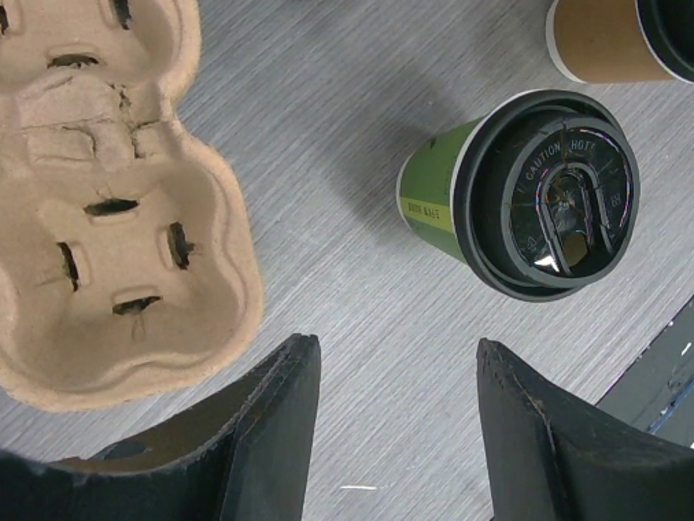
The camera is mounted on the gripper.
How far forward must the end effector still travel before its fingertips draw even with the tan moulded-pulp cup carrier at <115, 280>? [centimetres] 7 centimetres
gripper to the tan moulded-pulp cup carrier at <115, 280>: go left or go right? left
